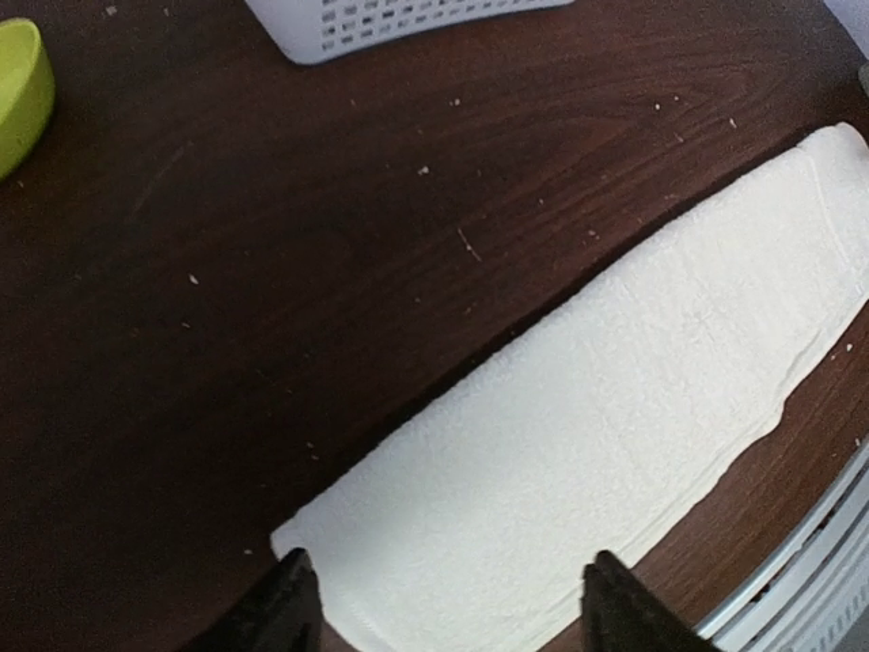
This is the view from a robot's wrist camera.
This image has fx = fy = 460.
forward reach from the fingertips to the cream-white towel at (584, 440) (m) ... 0.101
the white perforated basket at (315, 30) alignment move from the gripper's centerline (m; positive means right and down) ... -0.064, -0.147
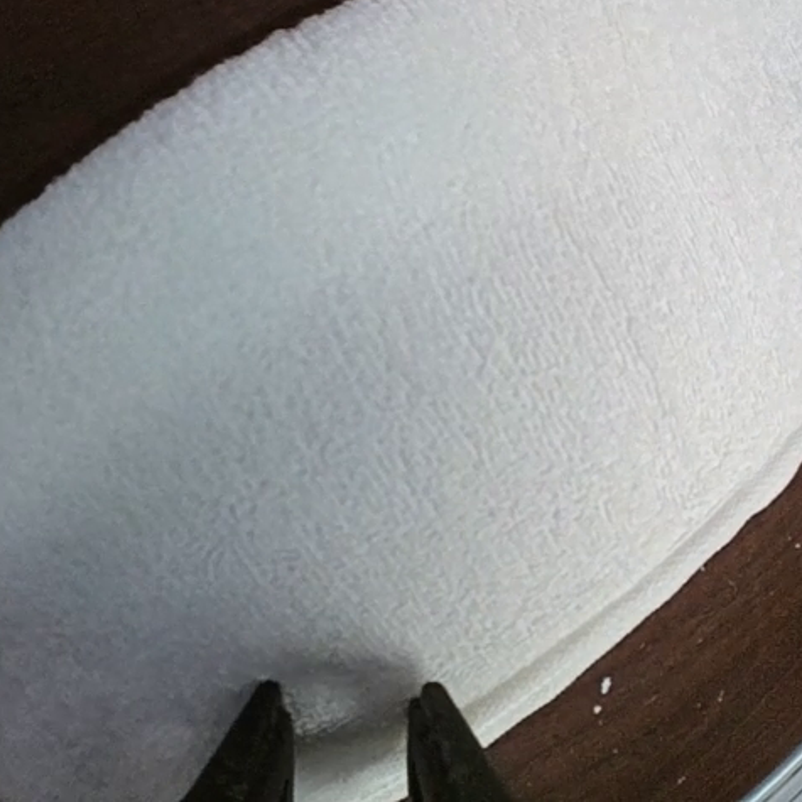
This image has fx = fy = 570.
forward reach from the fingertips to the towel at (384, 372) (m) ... 0.017
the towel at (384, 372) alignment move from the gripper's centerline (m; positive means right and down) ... +0.005, -0.057
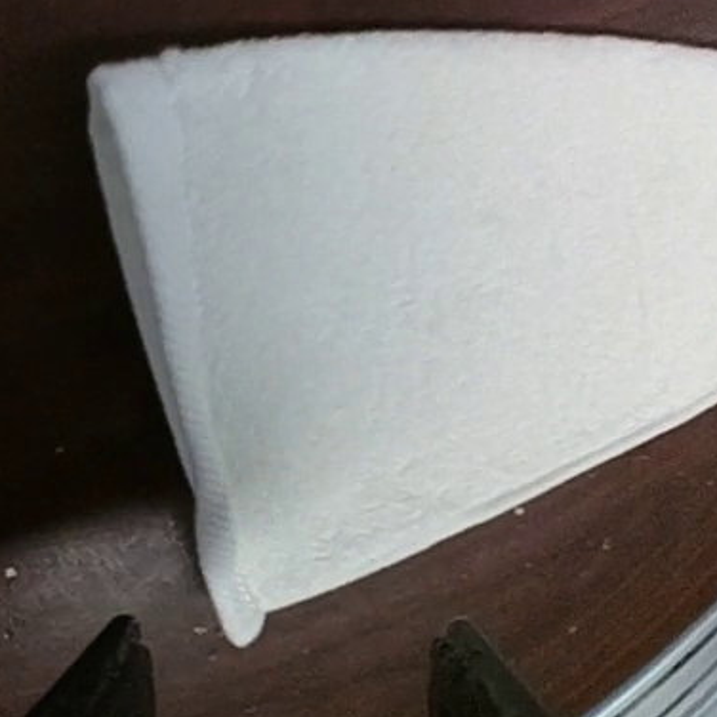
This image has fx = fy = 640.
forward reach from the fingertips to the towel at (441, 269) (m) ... 0.084
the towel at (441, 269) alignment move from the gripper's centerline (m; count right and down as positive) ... +0.037, -0.034
